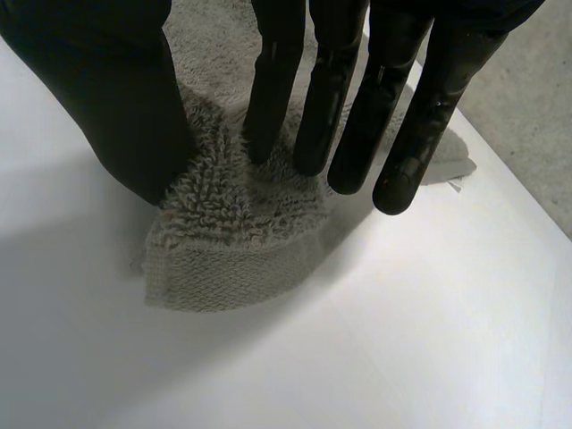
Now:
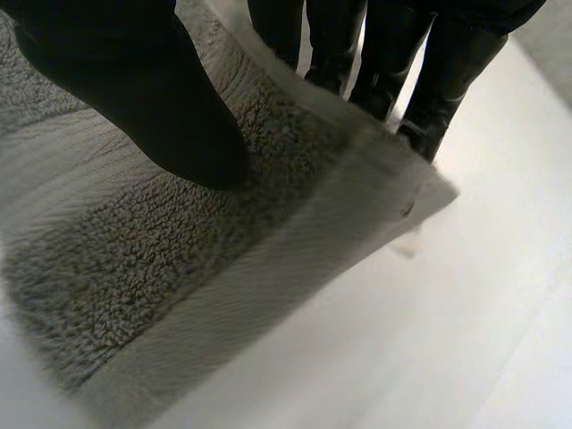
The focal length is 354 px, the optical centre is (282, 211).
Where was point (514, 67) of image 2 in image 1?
[460, 126]
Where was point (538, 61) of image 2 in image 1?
[476, 124]
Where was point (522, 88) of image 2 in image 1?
[469, 144]
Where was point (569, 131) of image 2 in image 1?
[512, 184]
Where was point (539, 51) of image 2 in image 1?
[476, 116]
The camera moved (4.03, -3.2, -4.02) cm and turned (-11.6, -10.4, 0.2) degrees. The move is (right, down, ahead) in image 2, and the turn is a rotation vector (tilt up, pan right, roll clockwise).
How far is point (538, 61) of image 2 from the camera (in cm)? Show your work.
In image 1: (476, 124)
Lens distortion: small
With the camera's turn undone = (476, 124) rotated by (11.6, 10.4, -0.2) degrees = (591, 23)
Shift in x = 591 - 538 = 53 px
Pixels from centre = 591 - 282 = 309 px
Depth = (focal length · move right - pixels from centre · move ahead) / shift = (354 · 4.03 - 309 · (-4.02)) / 53 = (1426.62 - (-1242.18)) / 53 = 2668.8 / 53 = 50.4 cm
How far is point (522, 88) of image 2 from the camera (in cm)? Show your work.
In image 1: (469, 144)
Lens distortion: small
With the camera's turn undone = (469, 144) rotated by (11.6, 10.4, -0.2) degrees = (578, 50)
Shift in x = 578 - 522 = 56 px
Pixels from centre = 578 - 282 = 296 px
Depth = (focal length · move right - pixels from centre · move ahead) / shift = (354 · 4.03 - 296 · (-4.02)) / 56 = (1426.62 - (-1189.92)) / 56 = 2616.54 / 56 = 46.7 cm
